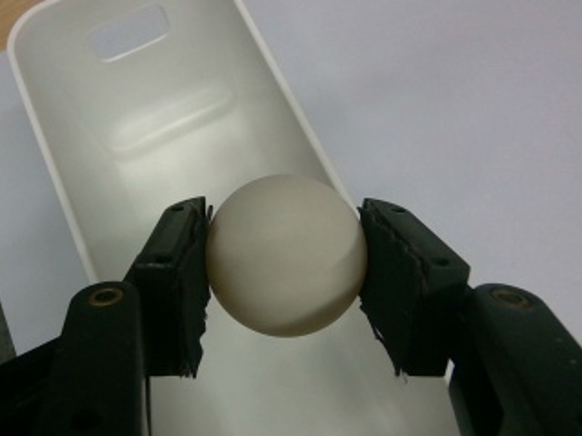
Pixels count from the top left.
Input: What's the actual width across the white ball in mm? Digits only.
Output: 38
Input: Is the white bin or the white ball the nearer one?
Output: white ball
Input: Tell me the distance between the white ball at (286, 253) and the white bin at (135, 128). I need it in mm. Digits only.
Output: 194
